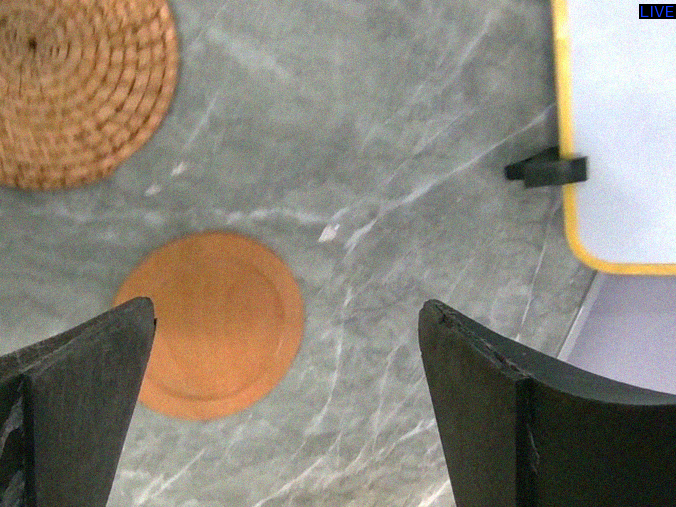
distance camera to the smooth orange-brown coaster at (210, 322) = 206mm
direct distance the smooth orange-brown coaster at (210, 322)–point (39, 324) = 71mm
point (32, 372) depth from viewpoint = 81mm
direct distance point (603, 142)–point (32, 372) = 269mm
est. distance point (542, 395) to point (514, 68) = 233mm
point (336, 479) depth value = 265mm
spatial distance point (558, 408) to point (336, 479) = 224mm
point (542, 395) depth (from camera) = 76mm
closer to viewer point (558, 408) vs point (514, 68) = point (558, 408)
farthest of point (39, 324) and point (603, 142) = point (603, 142)
